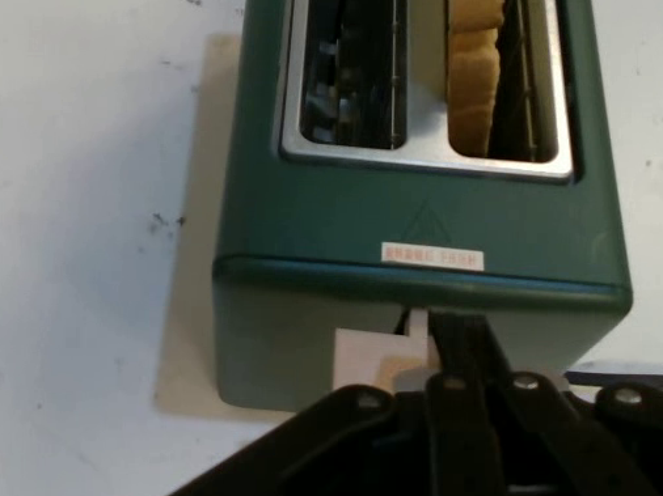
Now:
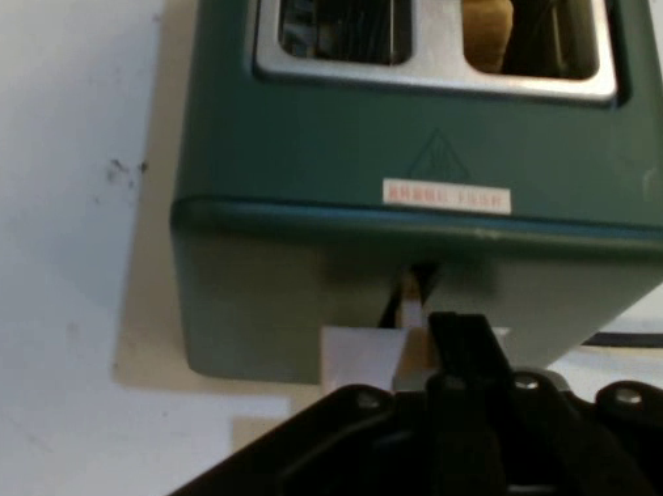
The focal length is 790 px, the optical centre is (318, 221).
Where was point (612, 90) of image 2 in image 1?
[569, 170]
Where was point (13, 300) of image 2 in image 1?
[68, 337]
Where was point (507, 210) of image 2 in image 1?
[481, 267]
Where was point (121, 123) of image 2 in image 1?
[162, 182]
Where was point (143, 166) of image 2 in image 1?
[181, 220]
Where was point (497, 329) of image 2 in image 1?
hidden
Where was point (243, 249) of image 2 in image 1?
[269, 297]
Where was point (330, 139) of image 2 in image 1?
[339, 209]
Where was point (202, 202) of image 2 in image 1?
[237, 259]
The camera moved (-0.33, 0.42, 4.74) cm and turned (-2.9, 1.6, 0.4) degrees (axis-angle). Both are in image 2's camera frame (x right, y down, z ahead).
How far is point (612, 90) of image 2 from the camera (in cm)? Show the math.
Match in image 1: (569, 170)
Lens distortion: small
With the camera's turn undone = (569, 170) rotated by (2.9, -1.6, -0.4) degrees = (546, 129)
Parallax in x = 546 - 612 = -66 px
Pixels from centre = 546 - 318 = 228 px
Depth = (focal length * move right - pixels from centre * move ahead) / parallax = (790 * (-0.33) - 228 * 4.74) / (-66) = (-260.7 - 1080.72) / (-66) = -1341.42 / (-66) = 20.3 cm
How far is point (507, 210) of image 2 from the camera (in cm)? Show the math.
Match in image 1: (481, 267)
Lens distortion: small
With the camera's turn undone = (481, 267) rotated by (2.9, -1.6, -0.4) degrees = (458, 226)
Parallax in x = 458 - 507 = -49 px
Pixels from centre = 458 - 318 = 140 px
Depth = (focal length * move right - pixels from centre * move ahead) / parallax = (790 * (-0.33) - 140 * 4.74) / (-49) = (-260.7 - 663.6) / (-49) = -924.3 / (-49) = 18.9 cm
